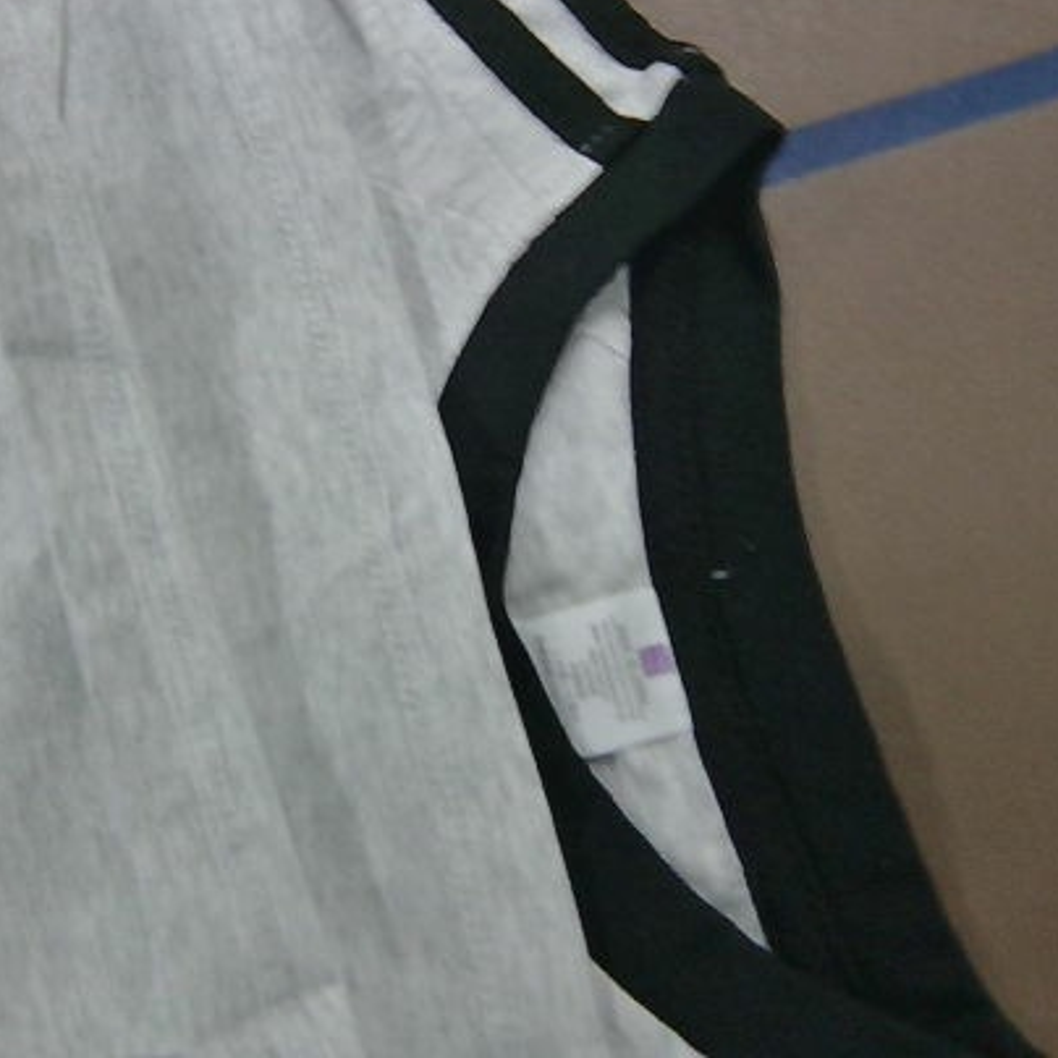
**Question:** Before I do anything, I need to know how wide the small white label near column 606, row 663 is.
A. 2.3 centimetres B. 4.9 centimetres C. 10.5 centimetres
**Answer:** A

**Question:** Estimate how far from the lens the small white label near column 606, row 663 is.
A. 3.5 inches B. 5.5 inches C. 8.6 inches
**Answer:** C

